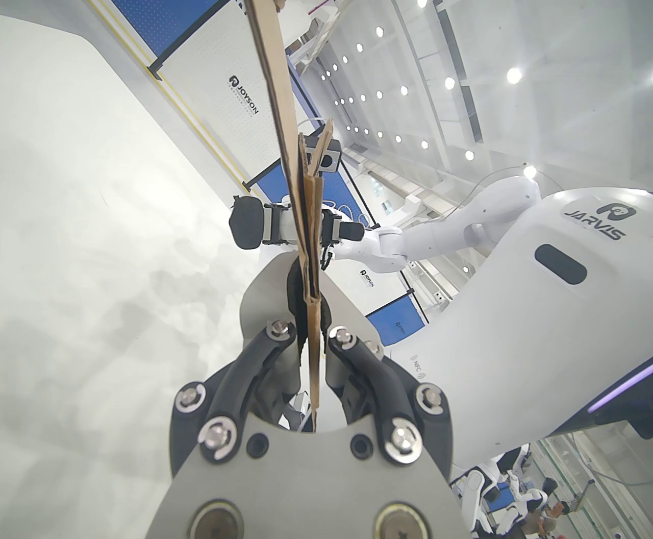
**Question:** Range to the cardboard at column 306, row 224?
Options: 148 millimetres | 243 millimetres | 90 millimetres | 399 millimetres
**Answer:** 90 millimetres

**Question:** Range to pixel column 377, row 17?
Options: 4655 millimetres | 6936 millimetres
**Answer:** 4655 millimetres

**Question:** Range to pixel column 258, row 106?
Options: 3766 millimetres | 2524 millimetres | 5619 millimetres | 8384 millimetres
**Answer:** 2524 millimetres

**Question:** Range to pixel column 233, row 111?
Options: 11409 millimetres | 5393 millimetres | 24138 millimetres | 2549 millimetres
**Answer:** 2549 millimetres

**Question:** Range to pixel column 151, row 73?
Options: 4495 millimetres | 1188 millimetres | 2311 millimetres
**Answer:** 2311 millimetres

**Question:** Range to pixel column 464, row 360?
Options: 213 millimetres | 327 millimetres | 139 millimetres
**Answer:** 327 millimetres

